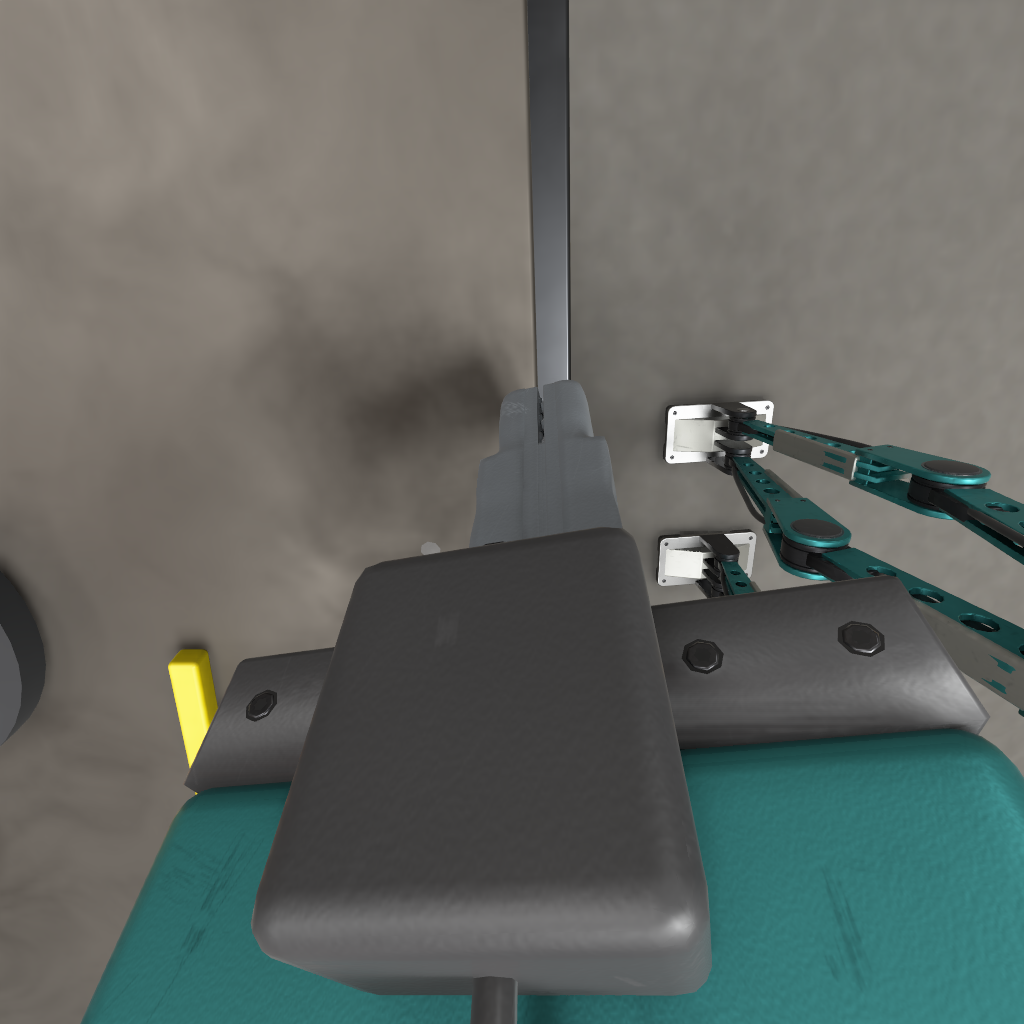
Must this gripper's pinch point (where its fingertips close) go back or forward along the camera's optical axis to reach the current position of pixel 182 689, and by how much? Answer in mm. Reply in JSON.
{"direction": "forward", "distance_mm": 50}

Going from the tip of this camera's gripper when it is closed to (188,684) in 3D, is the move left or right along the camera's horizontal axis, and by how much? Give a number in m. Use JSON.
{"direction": "left", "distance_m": 0.133}

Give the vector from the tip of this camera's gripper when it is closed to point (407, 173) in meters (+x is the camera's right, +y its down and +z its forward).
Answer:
(-0.042, -0.075, 0.003)

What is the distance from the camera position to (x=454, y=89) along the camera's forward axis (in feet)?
0.500

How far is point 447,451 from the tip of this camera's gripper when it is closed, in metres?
0.048

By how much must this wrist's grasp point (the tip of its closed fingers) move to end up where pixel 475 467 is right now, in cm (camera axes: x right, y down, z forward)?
(-2.4, 0.9, 3.7)

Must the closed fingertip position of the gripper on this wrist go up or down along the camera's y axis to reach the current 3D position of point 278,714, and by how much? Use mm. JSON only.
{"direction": "down", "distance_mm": 53}

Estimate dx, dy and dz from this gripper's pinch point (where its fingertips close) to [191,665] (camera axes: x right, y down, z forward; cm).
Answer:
(-13.1, 8.2, 4.7)

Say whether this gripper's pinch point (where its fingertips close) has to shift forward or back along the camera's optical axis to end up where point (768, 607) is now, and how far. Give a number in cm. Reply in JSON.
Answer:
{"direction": "back", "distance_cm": 8.7}

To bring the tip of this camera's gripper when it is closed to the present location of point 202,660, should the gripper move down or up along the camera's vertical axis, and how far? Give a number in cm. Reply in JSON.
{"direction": "down", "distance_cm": 8.1}

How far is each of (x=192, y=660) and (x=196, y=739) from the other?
36 millimetres

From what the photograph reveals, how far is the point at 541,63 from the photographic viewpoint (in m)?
0.168

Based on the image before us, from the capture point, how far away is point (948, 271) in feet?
3.288

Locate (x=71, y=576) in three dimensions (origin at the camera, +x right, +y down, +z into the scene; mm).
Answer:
(-161, 24, 198)

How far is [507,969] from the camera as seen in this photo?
0.037 metres

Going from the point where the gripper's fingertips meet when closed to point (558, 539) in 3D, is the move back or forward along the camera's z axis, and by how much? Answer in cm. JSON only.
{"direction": "back", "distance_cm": 10.0}

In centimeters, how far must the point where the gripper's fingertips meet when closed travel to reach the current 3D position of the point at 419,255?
6.8

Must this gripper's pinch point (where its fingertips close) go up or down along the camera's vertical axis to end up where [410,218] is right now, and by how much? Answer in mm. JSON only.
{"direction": "up", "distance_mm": 64}
